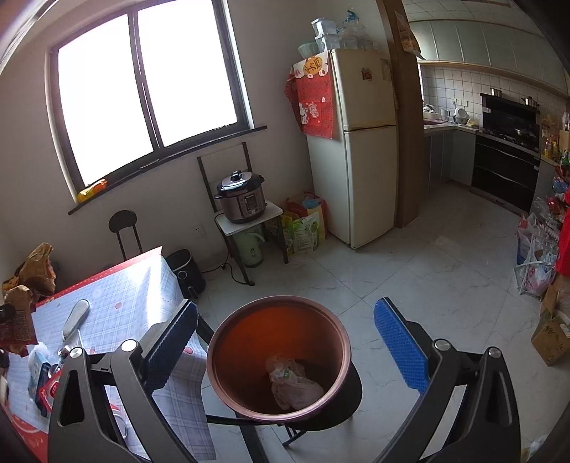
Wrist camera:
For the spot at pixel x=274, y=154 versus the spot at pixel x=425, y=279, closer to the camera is the spot at pixel x=425, y=279.
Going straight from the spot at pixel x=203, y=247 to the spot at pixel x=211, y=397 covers 1.12 metres.
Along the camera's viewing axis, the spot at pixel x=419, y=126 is 1.29 metres out.
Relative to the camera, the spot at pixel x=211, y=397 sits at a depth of 0.82 metres.
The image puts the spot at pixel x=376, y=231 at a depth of 1.57 metres.
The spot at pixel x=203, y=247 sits 1.65 metres from the camera.
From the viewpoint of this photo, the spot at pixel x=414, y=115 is 1.22 metres away.
